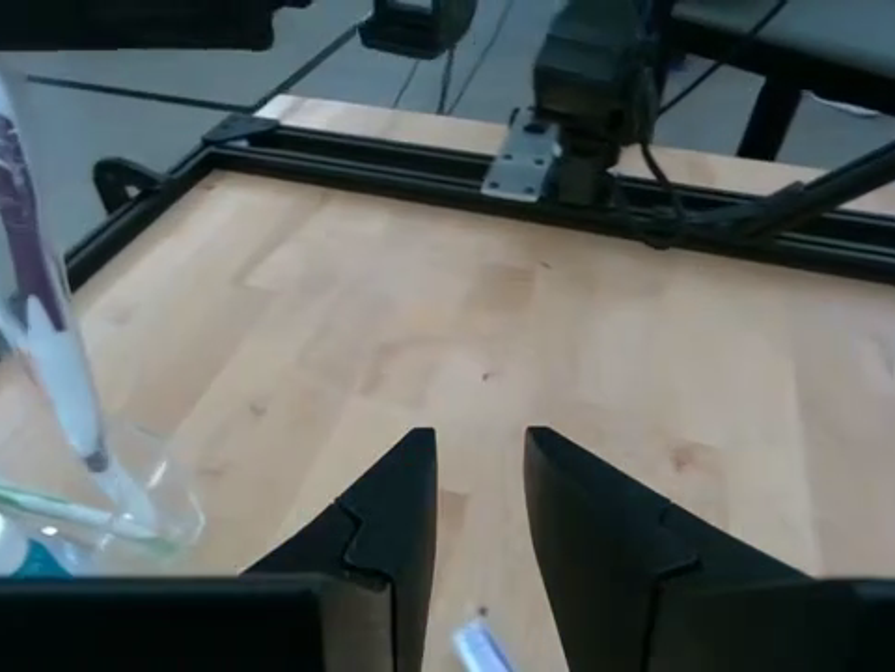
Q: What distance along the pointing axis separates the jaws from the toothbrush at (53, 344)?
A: about 0.069 meters
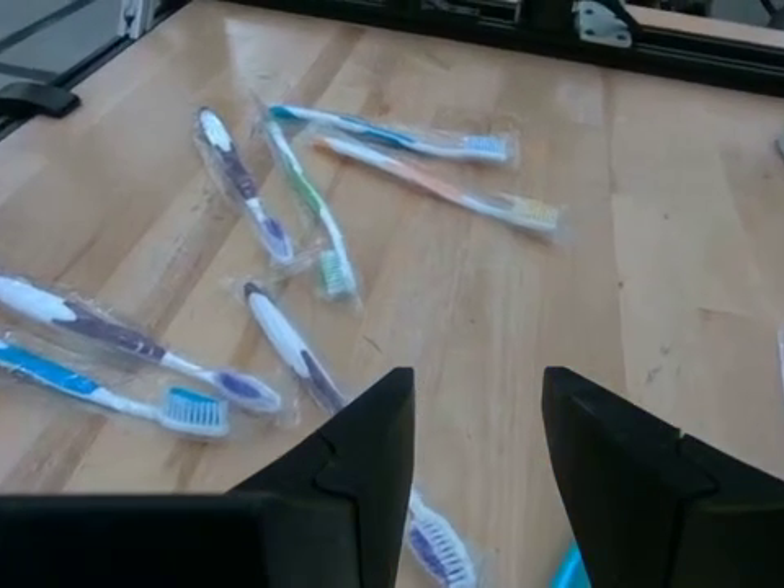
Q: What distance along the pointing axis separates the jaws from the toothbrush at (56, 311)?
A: about 0.141 meters
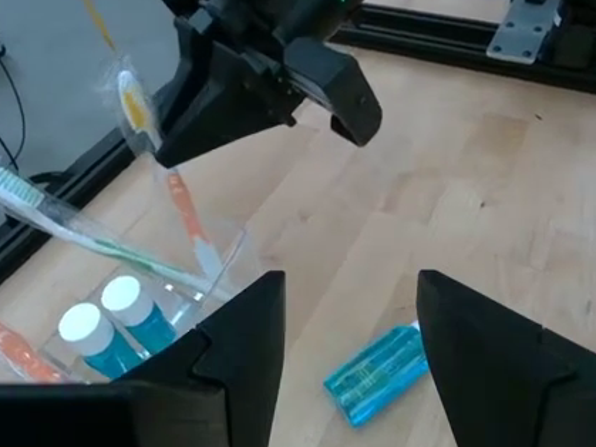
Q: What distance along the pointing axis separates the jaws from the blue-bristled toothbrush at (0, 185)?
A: about 0.126 meters
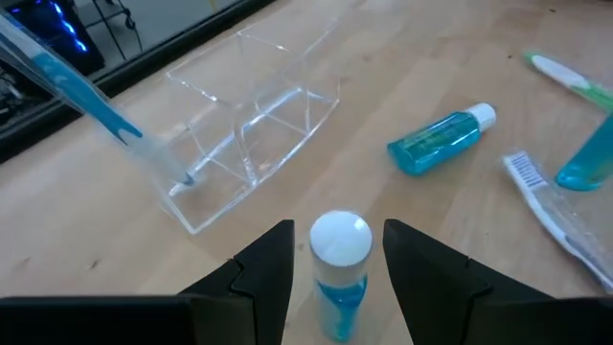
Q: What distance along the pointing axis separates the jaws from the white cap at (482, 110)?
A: about 0.154 meters
